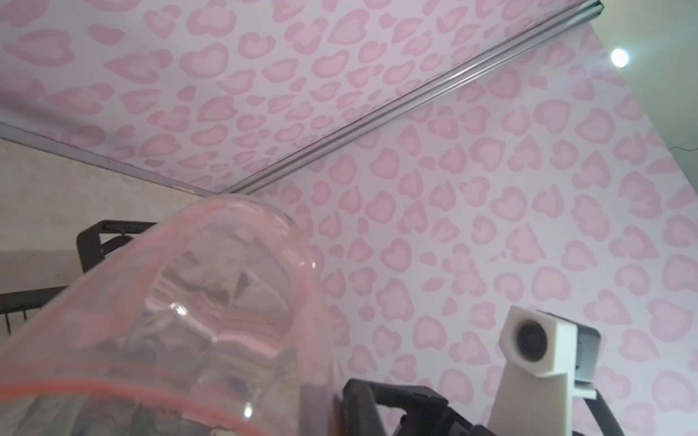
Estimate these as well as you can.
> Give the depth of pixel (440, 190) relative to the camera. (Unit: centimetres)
87.0 centimetres
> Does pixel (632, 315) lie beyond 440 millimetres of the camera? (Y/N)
Y
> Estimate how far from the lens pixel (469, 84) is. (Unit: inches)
34.4 inches
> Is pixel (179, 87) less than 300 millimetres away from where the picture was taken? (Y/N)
N
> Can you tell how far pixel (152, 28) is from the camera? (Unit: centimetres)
45.8 centimetres
